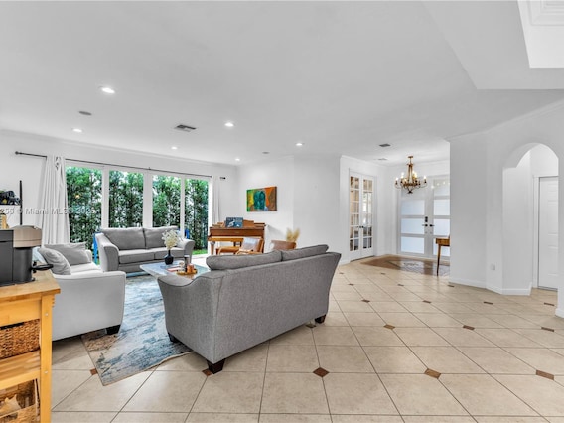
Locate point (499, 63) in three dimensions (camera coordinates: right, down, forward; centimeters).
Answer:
(174, -118, 212)

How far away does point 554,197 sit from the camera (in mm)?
4191

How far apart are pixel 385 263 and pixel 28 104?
7.09 metres

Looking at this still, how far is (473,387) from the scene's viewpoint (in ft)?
6.28

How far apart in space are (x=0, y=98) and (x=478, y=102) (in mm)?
5969

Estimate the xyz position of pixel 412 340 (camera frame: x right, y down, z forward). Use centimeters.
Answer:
(128, 126, 262)

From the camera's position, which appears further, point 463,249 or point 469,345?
point 463,249

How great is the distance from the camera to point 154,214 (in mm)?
6548

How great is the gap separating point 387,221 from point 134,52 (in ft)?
23.6

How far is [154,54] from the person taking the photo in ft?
7.88

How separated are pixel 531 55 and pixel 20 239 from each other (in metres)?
3.71

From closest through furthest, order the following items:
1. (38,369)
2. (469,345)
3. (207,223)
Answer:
(38,369) → (469,345) → (207,223)

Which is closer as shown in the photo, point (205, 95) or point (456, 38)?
point (456, 38)

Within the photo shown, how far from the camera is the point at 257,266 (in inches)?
89.9

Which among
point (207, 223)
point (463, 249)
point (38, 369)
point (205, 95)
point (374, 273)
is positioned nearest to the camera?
point (38, 369)

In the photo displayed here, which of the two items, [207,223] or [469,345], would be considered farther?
[207,223]

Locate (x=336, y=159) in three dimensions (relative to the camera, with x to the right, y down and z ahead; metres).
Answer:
(1.30, -1.25, 6.43)

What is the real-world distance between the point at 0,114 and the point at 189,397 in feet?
15.8

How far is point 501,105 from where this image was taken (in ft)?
11.3

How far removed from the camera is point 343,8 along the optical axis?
1829 millimetres

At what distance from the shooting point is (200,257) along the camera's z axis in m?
7.15

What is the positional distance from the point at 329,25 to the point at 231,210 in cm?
630

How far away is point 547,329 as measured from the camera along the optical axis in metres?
2.87
